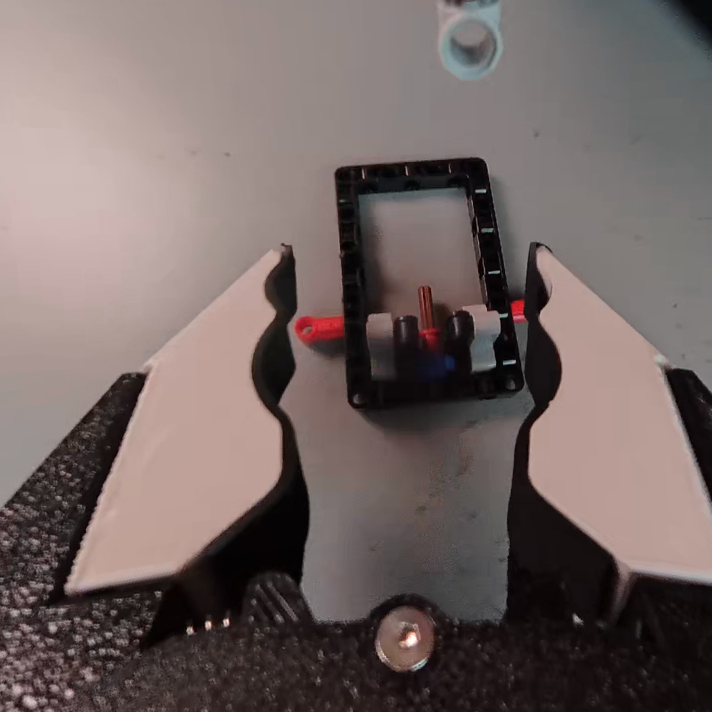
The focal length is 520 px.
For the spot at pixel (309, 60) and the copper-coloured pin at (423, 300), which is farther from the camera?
spot at pixel (309, 60)
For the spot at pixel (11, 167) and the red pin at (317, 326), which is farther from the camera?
spot at pixel (11, 167)
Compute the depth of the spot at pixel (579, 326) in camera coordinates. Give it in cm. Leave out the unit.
9.8
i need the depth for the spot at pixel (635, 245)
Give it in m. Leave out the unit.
0.177
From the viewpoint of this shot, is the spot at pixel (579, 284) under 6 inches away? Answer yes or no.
Yes
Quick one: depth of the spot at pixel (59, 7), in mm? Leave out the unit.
218
